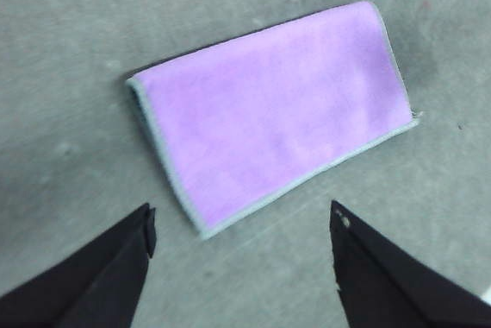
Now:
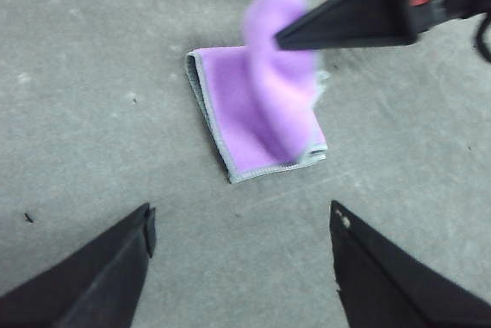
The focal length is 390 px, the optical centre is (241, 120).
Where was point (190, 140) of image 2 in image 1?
[144, 192]
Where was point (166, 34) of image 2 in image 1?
[98, 44]
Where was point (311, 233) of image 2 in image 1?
[288, 274]
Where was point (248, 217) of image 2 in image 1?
[219, 274]
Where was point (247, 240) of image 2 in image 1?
[219, 301]
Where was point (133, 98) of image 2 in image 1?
[66, 151]
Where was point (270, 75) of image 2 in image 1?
moved
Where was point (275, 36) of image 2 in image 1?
moved
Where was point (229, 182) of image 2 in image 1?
[194, 236]
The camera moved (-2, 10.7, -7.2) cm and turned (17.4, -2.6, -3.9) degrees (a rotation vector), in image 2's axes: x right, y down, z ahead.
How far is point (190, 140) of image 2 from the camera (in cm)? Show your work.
In image 1: (144, 192)
Lens distortion: small
Corrected for the turn = (144, 192) rotated by (-17.4, 2.6, 3.9) degrees = (144, 317)
Parallax in y = 317 - 140 = 177 px
Pixels from centre = 317 - 120 = 197 px
Depth = (focal length · move down - pixels from centre · move ahead) / parallax = (390 · 10.7 - 197 · (-7.2)) / 177 = (4173 - (-1418.4)) / 177 = 5591.4 / 177 = 31.6 cm
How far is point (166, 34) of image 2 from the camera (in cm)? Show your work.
In image 1: (98, 44)
Lens distortion: small
Corrected for the turn = (98, 44) rotated by (-17.4, 2.6, 3.9) degrees = (121, 155)
Parallax in y = 155 - 34 = 121 px
Pixels from centre = 155 - 120 = 35 px
Depth = (focal length · move down - pixels from centre · move ahead) / parallax = (390 · 10.7 - 35 · (-7.2)) / 121 = (4173 - (-252)) / 121 = 4425 / 121 = 36.6 cm
